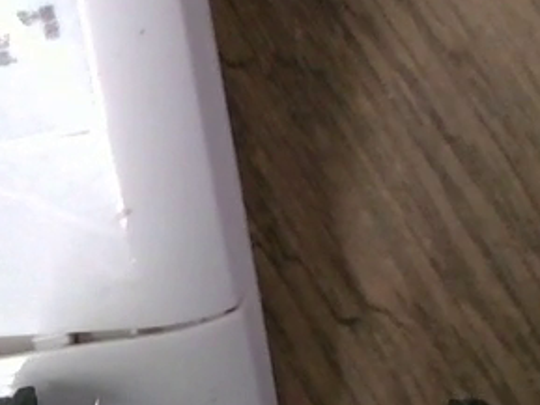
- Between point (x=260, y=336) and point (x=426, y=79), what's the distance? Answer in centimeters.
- approx 4.7 centimeters
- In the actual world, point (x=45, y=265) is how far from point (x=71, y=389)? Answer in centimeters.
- I'd say 1.7 centimeters.
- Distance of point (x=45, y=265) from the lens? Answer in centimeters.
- The camera is 9.3 centimeters from point (x=45, y=265).
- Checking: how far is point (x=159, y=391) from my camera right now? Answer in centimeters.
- I'd estimate 9.6 centimeters.
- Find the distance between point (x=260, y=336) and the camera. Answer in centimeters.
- 10.3 centimeters, roughly.
